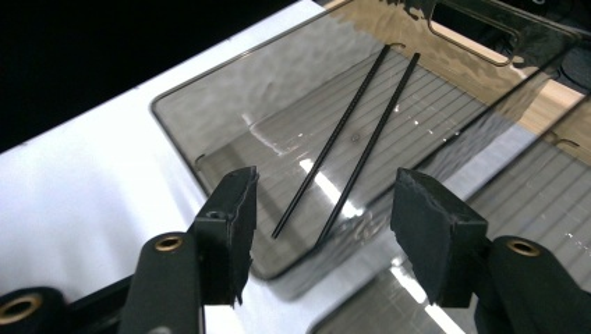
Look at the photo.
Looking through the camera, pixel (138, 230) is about 249 mm away.
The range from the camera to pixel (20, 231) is 263 mm.
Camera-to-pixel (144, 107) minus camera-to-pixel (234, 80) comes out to 86 mm.
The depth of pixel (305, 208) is 239 mm.
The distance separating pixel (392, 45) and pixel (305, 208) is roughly 214 mm.
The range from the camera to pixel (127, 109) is 332 mm.
